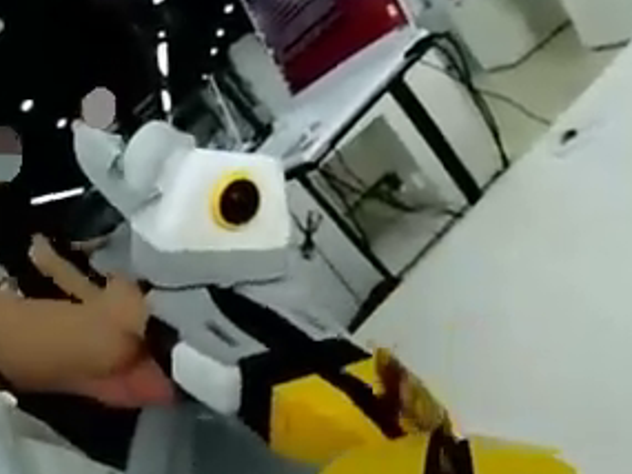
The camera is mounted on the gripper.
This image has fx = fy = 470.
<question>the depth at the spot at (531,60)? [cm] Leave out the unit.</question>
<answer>316.5</answer>
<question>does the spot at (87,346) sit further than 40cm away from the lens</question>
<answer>no</answer>
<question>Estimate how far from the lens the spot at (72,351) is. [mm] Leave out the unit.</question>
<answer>248</answer>
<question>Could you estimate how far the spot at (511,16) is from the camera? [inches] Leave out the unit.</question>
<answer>123.1</answer>
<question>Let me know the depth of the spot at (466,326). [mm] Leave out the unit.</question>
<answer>373</answer>
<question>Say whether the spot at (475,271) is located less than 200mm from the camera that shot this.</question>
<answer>no</answer>
